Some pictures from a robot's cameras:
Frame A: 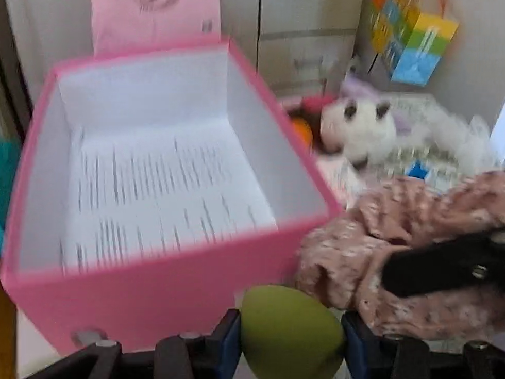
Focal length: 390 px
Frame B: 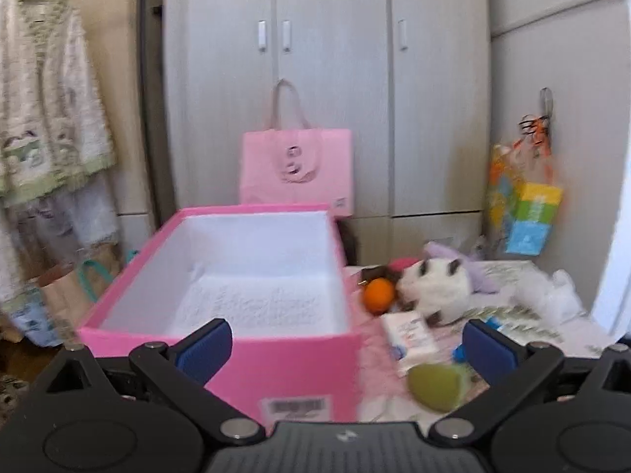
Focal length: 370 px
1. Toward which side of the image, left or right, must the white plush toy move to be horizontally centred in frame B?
left
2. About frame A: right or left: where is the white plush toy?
right
